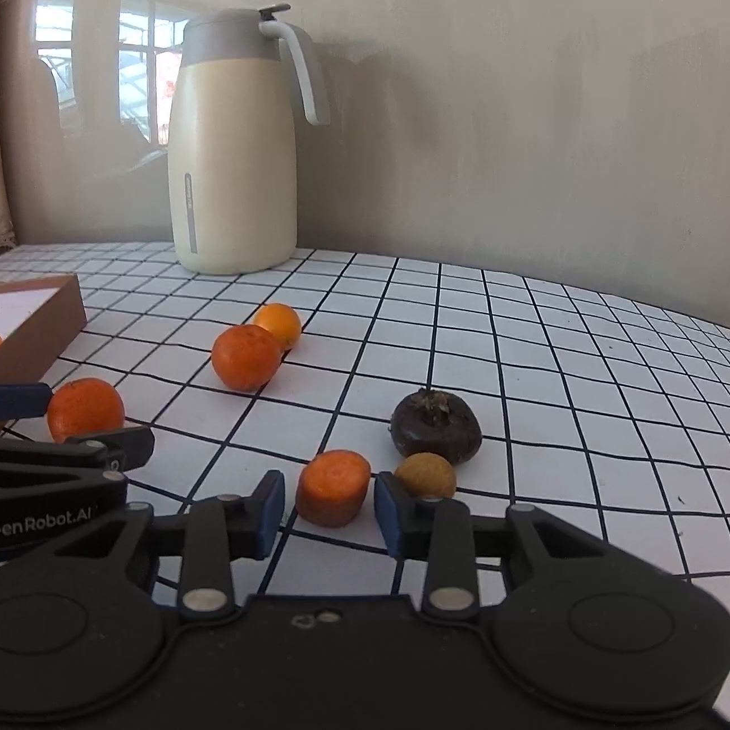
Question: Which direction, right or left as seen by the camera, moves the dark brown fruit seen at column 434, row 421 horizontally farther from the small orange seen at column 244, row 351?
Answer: right

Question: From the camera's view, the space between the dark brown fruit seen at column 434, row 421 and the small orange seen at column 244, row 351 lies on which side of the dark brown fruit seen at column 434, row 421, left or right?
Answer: left

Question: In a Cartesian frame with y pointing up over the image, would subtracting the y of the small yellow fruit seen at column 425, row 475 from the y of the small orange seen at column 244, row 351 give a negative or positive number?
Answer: positive

